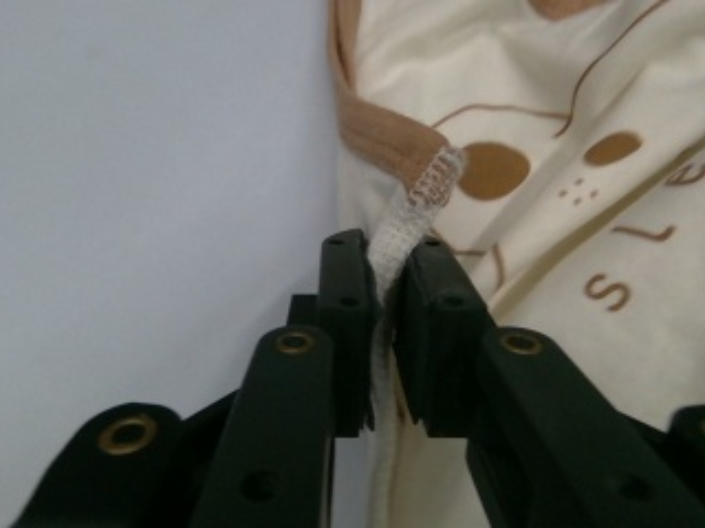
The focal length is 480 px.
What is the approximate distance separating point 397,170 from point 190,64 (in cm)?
10.1

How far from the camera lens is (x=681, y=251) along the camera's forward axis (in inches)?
4.75

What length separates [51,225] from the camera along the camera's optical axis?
0.450 ft

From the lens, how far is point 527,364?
2.62 inches

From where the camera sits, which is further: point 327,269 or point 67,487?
point 327,269

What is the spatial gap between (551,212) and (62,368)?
0.129 meters

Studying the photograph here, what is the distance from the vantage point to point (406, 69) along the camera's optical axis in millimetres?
157

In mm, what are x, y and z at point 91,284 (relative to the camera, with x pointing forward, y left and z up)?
(128, 71, -6)

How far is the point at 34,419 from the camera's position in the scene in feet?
0.364

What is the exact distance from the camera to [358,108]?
13.0 centimetres

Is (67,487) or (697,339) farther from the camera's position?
(697,339)

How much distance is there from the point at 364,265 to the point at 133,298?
0.227 ft

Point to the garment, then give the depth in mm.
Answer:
(626, 221), 129 mm

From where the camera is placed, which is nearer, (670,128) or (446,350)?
(446,350)

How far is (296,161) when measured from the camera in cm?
14.7

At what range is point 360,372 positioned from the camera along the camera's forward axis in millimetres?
79

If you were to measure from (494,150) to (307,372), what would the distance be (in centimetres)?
10.2

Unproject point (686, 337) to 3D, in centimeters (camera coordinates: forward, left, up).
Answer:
(10.9, -7.6, -1.7)
